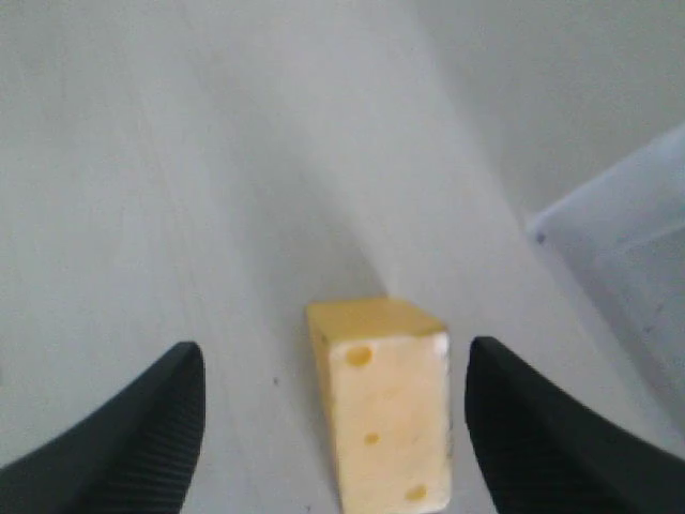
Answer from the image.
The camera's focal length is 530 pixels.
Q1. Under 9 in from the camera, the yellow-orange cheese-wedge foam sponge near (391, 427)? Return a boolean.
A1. true

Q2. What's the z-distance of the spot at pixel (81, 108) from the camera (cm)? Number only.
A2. 20.3

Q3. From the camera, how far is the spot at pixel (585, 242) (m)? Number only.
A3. 0.197

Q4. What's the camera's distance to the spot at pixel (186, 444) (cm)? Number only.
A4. 10.4

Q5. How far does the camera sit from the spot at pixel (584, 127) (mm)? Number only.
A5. 239

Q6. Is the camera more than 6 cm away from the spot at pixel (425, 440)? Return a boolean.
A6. true

